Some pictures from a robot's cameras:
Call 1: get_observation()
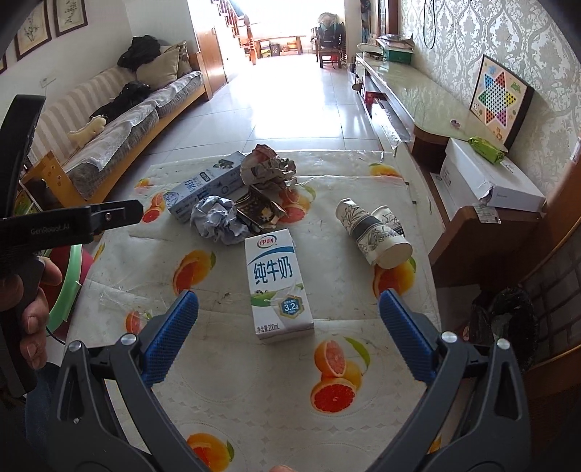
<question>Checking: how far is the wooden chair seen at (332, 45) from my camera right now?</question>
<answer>224.8 centimetres.</answer>
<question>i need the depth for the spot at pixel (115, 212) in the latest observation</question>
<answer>11.9 centimetres.</answer>
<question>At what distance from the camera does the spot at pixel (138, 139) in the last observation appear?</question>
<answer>115.1 centimetres.</answer>
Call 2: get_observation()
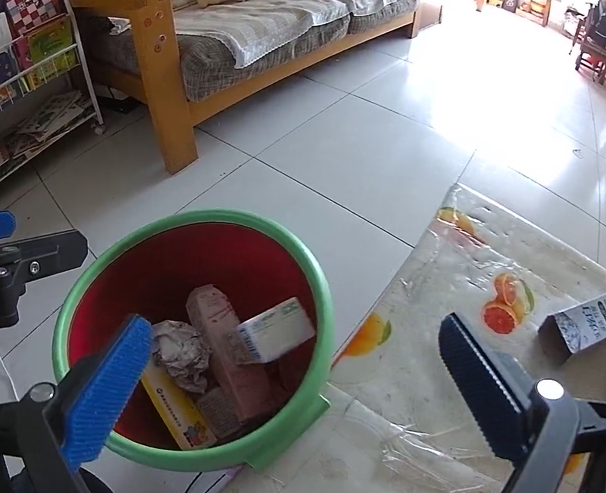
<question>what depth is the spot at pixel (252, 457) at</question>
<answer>21.6 centimetres.</answer>
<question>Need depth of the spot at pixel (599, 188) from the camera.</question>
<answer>112.5 centimetres.</answer>
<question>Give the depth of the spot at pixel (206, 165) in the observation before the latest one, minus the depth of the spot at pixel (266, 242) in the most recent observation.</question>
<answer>7.8 centimetres.</answer>
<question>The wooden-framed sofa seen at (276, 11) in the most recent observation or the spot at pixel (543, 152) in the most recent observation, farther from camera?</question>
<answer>The spot at pixel (543, 152) in the most recent observation.</answer>
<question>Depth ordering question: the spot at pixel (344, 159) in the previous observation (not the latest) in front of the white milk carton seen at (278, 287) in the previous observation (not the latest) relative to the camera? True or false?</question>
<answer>False.</answer>
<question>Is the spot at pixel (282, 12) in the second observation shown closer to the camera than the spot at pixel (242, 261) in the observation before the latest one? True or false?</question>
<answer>False.</answer>
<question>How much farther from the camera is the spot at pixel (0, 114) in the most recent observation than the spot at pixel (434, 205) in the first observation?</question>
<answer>51.0 centimetres.</answer>
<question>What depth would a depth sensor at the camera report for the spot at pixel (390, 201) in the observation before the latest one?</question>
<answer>30.2 centimetres.</answer>
